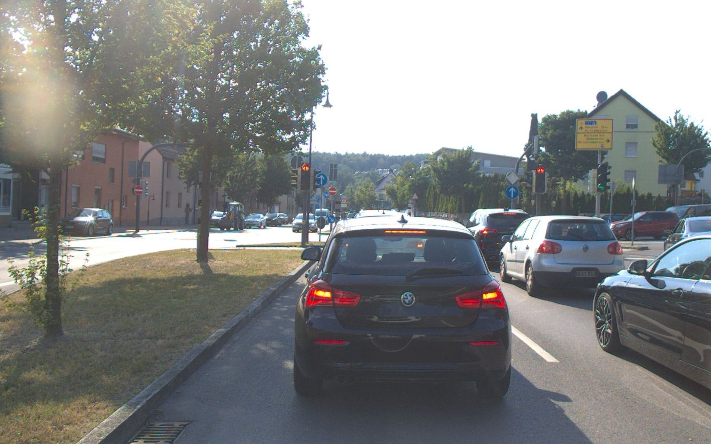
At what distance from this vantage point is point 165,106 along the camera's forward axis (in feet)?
52.6

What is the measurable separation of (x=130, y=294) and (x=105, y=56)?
5.46 m

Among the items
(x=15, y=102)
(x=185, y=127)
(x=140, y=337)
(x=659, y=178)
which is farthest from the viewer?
(x=659, y=178)

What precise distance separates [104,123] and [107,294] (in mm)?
4555

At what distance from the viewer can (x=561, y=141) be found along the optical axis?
171 feet

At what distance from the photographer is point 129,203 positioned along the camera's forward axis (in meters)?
54.8

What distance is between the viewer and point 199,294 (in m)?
11.2

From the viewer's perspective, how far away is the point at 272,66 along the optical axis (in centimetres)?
1580

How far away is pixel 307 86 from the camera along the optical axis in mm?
16678

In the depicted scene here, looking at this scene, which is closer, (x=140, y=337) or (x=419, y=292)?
(x=419, y=292)

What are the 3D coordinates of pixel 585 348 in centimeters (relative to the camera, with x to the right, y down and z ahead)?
(262, 138, 757)

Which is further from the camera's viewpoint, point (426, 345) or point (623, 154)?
point (623, 154)

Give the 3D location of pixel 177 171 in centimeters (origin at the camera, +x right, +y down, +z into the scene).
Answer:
(-1726, -468, 6532)

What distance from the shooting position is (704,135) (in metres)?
56.6

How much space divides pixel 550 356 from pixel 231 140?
36.9ft

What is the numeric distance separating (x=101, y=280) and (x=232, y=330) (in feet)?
21.2

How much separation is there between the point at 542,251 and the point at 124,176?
155 feet

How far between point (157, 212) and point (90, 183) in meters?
14.1

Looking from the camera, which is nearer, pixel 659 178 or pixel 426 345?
pixel 426 345

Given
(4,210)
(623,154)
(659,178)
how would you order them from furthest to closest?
(623,154) → (659,178) → (4,210)

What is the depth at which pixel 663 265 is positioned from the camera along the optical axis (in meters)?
6.51

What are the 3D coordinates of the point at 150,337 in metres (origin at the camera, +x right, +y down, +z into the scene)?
(-2.20, 1.19, 7.30)

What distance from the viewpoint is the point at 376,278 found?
489cm
